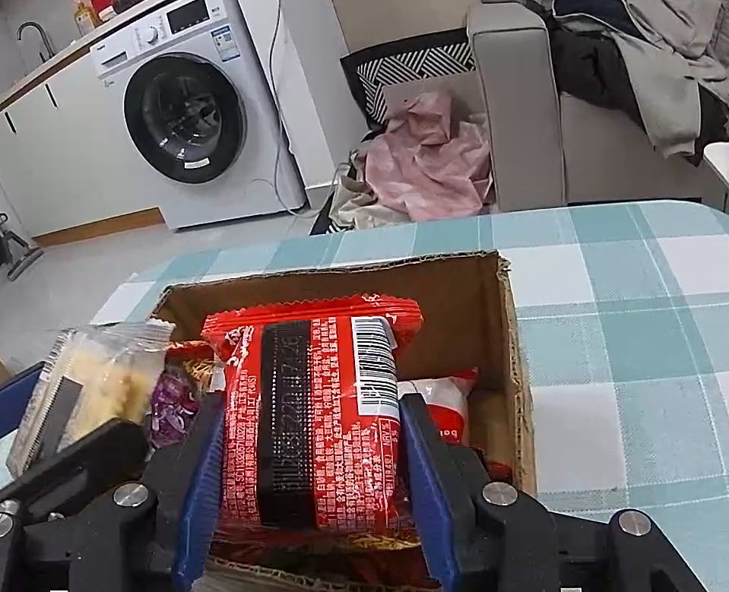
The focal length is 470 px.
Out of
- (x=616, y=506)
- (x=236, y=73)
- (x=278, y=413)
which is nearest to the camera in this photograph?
(x=278, y=413)

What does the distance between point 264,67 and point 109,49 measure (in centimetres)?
74.2

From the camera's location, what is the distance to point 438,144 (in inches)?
78.73

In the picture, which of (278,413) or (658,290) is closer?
(278,413)

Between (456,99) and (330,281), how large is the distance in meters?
2.211

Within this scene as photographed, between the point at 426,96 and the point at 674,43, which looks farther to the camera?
the point at 426,96

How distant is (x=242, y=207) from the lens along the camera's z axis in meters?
2.002

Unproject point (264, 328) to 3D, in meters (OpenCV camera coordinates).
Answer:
(-0.028, 0.009, 0.128)

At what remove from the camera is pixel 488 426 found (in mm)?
261

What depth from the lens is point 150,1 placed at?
1481mm

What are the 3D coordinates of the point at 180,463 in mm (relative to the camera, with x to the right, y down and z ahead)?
(-36, 34, 83)

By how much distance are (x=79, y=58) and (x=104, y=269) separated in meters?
1.086

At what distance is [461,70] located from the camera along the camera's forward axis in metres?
2.079

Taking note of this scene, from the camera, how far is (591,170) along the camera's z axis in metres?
1.272

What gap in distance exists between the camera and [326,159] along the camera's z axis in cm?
184.4

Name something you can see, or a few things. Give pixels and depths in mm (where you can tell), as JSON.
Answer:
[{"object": "open brown cardboard box", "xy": [508, 345]}, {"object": "teal-and-white checked tablecloth", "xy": [695, 413], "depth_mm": 234}, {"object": "red plastic snack pack", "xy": [315, 413], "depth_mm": 108}]

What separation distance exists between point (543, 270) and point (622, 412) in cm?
15.7

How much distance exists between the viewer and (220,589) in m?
0.151
